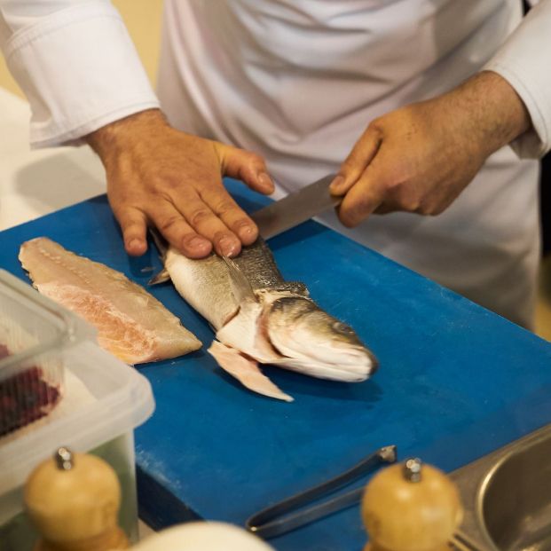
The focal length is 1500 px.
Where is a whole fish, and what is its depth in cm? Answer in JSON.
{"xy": [264, 318], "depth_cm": 115.1}
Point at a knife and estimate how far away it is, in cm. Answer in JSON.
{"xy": [295, 208], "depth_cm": 129.6}
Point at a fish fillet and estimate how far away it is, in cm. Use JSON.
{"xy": [107, 304], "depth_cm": 119.3}
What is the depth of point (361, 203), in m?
1.28
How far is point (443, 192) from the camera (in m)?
1.33
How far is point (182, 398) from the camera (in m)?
1.11
